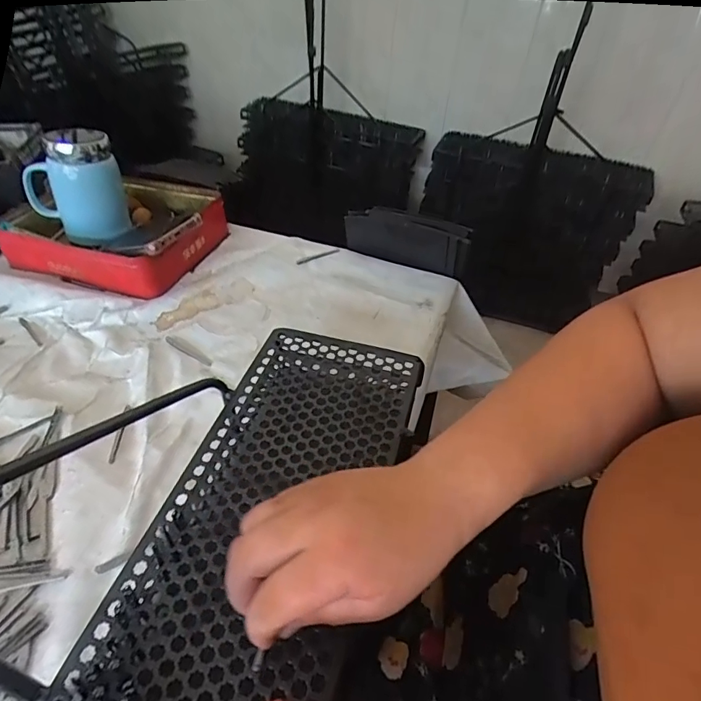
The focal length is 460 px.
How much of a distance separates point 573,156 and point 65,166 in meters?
1.453

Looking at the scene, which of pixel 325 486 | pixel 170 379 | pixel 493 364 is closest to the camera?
pixel 325 486

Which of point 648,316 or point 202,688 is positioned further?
point 648,316

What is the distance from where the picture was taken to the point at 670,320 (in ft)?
1.002

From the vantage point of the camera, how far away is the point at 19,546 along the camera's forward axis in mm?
344

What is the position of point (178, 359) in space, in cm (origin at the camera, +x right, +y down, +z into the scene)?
(-18.6, 0.9, 49.9)

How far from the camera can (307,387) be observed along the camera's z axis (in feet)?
1.303

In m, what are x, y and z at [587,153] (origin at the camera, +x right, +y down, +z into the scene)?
(0.748, -0.623, 1.461)

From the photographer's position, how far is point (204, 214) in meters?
0.697

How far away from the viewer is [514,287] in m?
1.451

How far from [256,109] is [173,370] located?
1203 mm

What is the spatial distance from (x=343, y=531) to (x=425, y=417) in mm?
456

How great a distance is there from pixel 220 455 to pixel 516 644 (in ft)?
0.756

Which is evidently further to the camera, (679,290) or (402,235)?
(402,235)

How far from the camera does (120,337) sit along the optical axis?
1.683 feet

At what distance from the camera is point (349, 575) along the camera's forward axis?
0.224 metres

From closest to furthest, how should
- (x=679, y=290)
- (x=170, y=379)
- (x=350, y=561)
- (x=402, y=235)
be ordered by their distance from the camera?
(x=350, y=561)
(x=679, y=290)
(x=170, y=379)
(x=402, y=235)

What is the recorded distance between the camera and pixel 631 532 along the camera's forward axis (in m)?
0.228

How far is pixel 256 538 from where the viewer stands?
9.60 inches

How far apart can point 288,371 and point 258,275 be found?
246 mm

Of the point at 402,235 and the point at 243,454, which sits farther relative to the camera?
the point at 402,235

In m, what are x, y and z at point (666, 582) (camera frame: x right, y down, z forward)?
(0.134, 0.098, 0.196)
